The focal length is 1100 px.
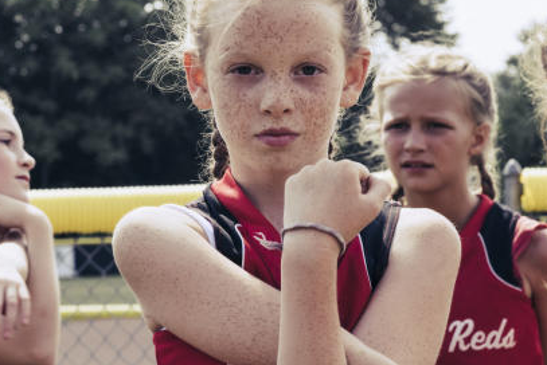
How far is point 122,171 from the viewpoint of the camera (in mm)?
43410

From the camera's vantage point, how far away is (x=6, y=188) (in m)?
3.63

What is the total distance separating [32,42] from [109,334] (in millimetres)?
30713

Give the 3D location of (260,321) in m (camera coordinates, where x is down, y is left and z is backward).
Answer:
(0.22, 0.02, -1.75)

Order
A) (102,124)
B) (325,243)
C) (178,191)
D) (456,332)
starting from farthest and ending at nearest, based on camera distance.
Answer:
(102,124) > (178,191) > (456,332) > (325,243)

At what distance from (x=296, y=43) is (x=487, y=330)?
1.62m

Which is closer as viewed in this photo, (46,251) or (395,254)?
(395,254)

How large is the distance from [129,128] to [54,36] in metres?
4.70

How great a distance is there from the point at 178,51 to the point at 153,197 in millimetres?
2222

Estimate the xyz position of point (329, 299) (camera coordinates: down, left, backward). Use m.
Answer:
(0.17, -0.08, -1.61)

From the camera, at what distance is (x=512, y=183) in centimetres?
490

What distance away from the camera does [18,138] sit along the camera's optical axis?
12.2 feet

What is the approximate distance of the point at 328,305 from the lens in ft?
5.26

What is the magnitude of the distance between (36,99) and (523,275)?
3978 centimetres

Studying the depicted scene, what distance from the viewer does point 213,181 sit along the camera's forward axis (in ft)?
7.08

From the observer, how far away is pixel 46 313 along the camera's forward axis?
3.38 meters

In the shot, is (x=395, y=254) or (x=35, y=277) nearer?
(x=395, y=254)

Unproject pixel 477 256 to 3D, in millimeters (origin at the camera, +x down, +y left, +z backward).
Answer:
(224, -612, -3366)

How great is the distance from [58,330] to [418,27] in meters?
50.9

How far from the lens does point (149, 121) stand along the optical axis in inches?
1706

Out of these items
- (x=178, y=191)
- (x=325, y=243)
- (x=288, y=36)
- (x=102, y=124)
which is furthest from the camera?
(x=102, y=124)

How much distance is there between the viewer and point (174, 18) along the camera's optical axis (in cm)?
242

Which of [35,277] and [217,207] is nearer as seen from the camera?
[217,207]
